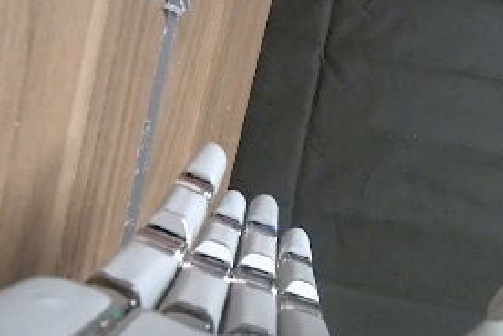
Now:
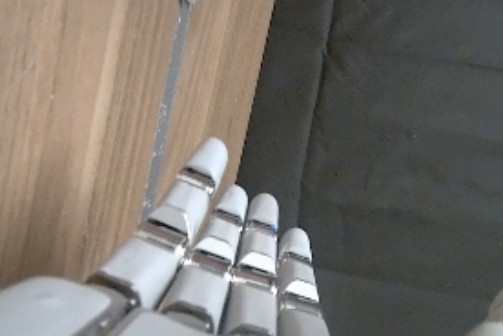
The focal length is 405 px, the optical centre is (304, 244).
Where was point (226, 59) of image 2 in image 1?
[218, 67]
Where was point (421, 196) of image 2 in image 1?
[417, 208]
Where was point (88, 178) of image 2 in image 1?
[60, 203]
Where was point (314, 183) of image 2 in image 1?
[308, 192]
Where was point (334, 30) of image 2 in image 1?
[331, 35]
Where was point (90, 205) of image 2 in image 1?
[63, 231]
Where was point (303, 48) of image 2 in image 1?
[299, 53]
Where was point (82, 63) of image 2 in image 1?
[53, 85]
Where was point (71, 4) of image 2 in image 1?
[39, 24]
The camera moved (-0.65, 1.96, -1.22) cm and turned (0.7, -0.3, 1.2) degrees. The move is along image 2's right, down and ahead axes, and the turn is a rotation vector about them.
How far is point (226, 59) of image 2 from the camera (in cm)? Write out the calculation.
In image 1: (218, 67)
Lens distortion: small, but non-square pixels can throw off triangulation
Depth by eye ≈ 41.0 cm
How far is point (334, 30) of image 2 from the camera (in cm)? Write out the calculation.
In image 1: (331, 35)
Lens distortion: small, but non-square pixels can throw off triangulation
Depth by eye ≈ 54.8 cm
